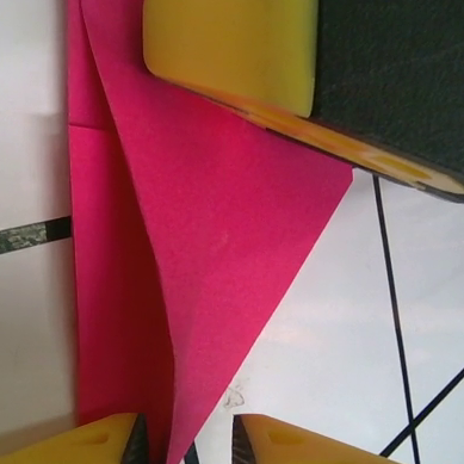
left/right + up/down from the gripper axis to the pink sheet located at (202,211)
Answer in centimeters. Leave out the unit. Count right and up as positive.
[0.3, 3.5]

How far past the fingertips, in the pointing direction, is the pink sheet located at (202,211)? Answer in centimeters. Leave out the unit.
3.3

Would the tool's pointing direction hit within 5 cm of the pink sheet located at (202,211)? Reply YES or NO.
YES.

